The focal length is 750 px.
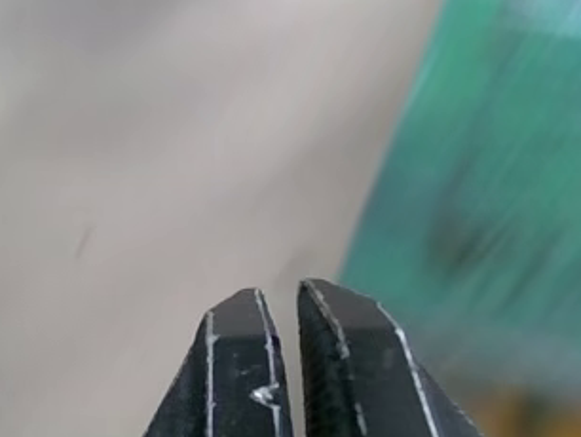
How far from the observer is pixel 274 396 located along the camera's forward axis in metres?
0.070

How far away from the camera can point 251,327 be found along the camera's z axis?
7.9 centimetres

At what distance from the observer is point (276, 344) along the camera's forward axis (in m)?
0.078

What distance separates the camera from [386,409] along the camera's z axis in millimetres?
69

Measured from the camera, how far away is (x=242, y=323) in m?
0.080

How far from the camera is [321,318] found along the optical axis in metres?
0.083

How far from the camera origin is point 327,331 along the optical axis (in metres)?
0.080

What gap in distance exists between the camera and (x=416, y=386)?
72 millimetres
